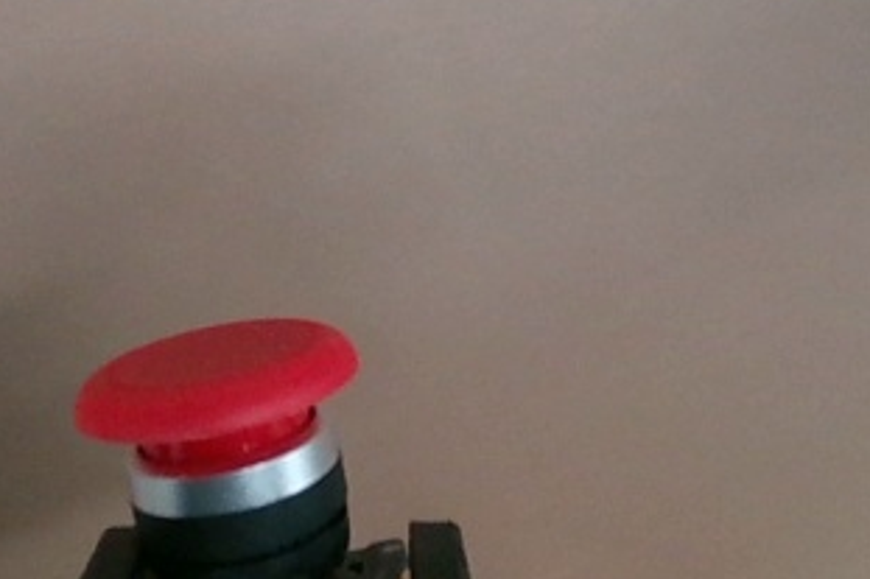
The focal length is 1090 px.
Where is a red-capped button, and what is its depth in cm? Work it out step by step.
Position in the image: (216, 398)
Edge pixels: (80, 425), (357, 369)
Span in pixels = sqrt((357 - 80)^2 + (425 - 369)^2) = 283 px
True span ≈ 3.8 cm
Depth = focal length * true span / span in pixels = 1090 * 3.8 / 283 = 14.6 cm
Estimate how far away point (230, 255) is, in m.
0.40
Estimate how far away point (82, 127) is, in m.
0.39
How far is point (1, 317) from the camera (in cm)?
39.7
